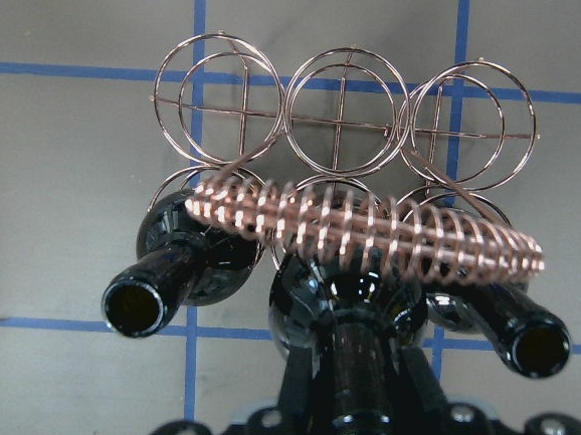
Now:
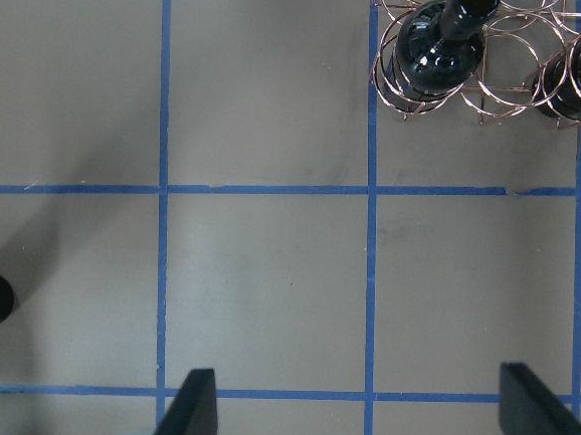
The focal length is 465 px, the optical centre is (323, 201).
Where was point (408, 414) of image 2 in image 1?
out of view
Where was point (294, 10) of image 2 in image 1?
[95, 106]
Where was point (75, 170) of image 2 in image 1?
out of view
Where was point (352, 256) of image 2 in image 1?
[166, 406]
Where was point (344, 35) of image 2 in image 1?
[159, 141]
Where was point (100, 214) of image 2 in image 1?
out of view
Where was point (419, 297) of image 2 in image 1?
out of view
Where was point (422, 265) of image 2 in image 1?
hidden
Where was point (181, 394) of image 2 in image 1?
on the gripper
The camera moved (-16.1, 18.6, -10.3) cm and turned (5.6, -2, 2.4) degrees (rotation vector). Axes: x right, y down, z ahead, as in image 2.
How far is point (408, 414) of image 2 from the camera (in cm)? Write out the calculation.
In image 1: out of view, so can't triangulate
Estimated depth: about 53.7 cm
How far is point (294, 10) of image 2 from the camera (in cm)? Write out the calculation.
In image 1: (95, 106)
Lens distortion: small
With the camera's turn undone = (95, 106) rotated by (-5.6, 2, -2.4) degrees = (115, 163)
Parallax in x = 115 - 294 = -179 px
Pixels from centre = 115 - 323 = -208 px
Depth = (focal length * move right - pixels from centre * move ahead) / parallax = (465 * (-16.1) - (-208) * (-10.3)) / (-179) = (-7486.5 - 2142.4) / (-179) = -9628.9 / (-179) = 53.8 cm
